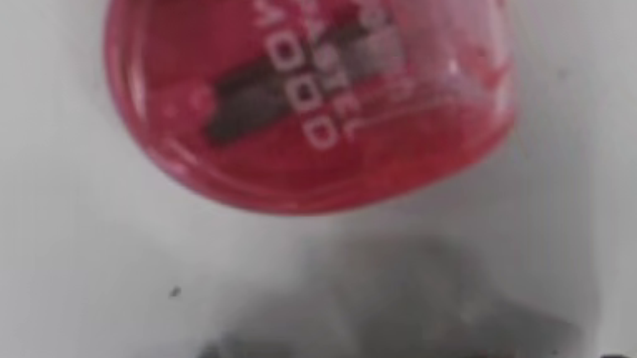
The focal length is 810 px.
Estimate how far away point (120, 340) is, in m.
0.11
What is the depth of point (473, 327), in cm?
12.1
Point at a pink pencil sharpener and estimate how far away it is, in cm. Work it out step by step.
Pixel: (313, 70)
Edges: (104, 49), (504, 6)
Span in pixels = √((504 − 104)² + (49 − 6)²) = 402 px
True span ≈ 4.2 cm
Distance from the camera = focal length × true span ÷ span in pixels = 810 × 4.2 ÷ 402 = 8.5 cm
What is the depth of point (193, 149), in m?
0.08
